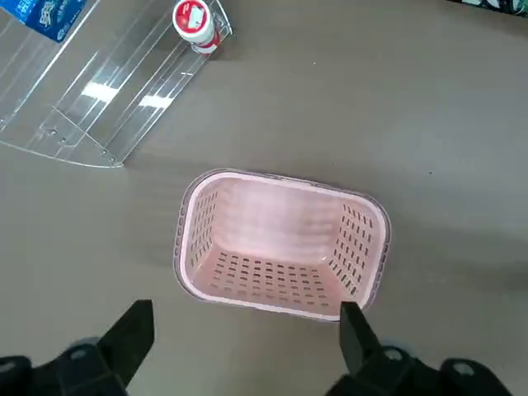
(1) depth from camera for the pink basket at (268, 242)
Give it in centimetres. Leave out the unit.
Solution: 63
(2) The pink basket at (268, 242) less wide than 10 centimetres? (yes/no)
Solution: no
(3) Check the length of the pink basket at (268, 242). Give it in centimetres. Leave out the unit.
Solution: 30
